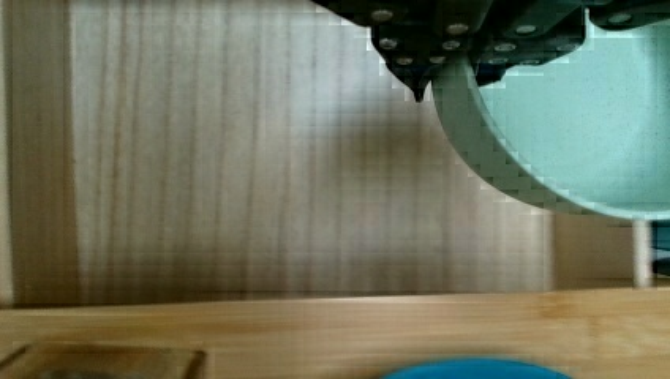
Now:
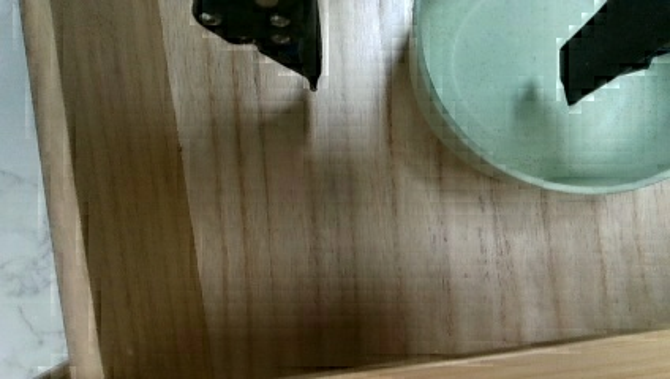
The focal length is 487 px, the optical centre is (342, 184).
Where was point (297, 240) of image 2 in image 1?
[148, 231]
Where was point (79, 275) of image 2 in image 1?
[4, 240]
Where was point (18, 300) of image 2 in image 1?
out of view
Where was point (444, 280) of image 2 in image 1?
[241, 266]
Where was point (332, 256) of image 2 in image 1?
[170, 244]
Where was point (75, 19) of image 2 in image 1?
[17, 94]
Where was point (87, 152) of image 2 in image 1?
[16, 172]
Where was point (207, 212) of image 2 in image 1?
[88, 205]
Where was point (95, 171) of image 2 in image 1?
[19, 182]
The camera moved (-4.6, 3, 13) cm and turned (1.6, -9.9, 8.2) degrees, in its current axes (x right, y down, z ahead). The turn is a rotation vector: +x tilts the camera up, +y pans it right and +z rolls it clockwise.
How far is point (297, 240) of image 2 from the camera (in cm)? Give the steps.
Match in image 1: (148, 231)
Lens distortion: small
With the camera's turn undone = (148, 231) rotated by (-1.6, 9.9, -8.2) degrees = (248, 262)
Parallax in x = 248 - 297 = -49 px
Pixels from centre = 248 - 342 = -94 px
Depth = (focal length * move right - pixels from centre * move ahead) / parallax = (487 * (-4.6) - (-94) * 13) / (-49) = (-2240.2 - (-1222)) / (-49) = -1018.2 / (-49) = 20.8 cm
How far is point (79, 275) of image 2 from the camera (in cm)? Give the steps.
Match in image 1: (4, 240)
Lens distortion: small
With the camera's turn undone = (4, 240) rotated by (-1.6, 9.9, -8.2) degrees = (126, 286)
Parallax in x = 126 - 79 = 47 px
Pixels from centre = 126 - 342 = -216 px
Depth = (focal length * move right - pixels from centre * move ahead) / parallax = (487 * (-4.6) - (-216) * 13) / 47 = (-2240.2 - (-2808)) / 47 = 567.8 / 47 = 12.1 cm
